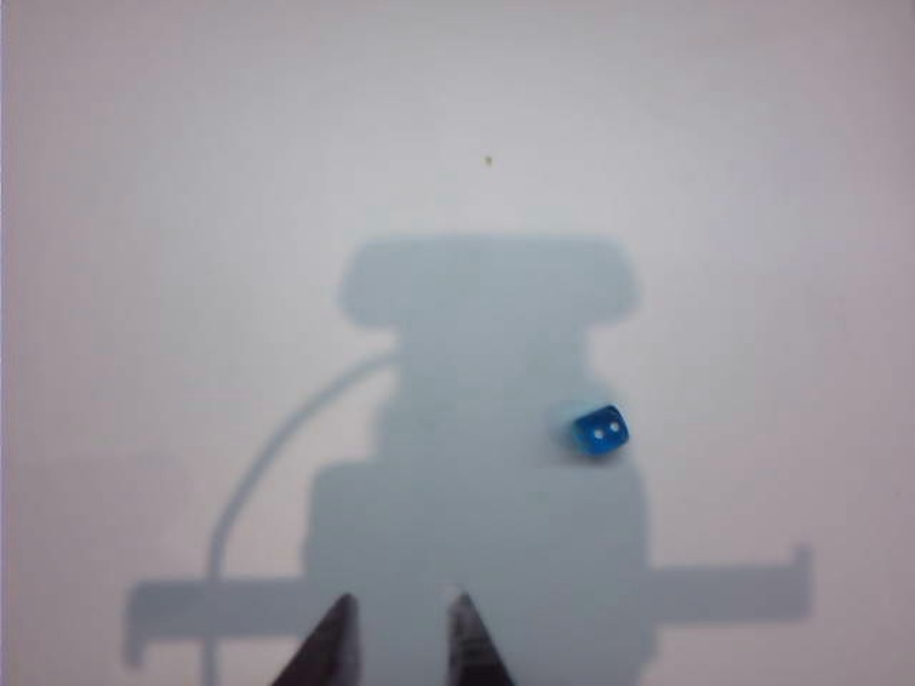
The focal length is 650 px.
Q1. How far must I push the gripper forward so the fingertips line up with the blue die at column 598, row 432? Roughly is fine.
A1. 8 cm

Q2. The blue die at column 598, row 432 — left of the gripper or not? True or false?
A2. false

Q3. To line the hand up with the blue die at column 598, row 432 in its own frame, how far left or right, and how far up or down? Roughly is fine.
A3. 4 cm to the right, 3 cm down

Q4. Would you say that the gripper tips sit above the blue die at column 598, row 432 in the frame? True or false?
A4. false

